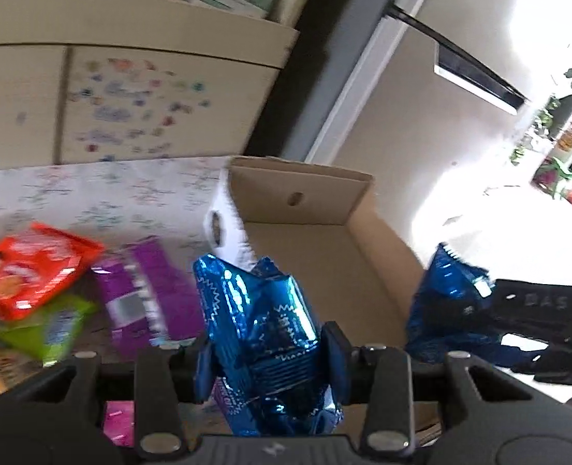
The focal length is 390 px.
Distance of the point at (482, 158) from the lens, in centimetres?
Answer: 81.0 cm
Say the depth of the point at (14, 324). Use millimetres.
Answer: 218 mm
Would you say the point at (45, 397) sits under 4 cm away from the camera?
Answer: no
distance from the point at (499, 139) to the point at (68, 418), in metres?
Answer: 0.952 m
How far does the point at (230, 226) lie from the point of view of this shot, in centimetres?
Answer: 34.4 cm
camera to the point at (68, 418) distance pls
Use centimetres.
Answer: 5.8 cm
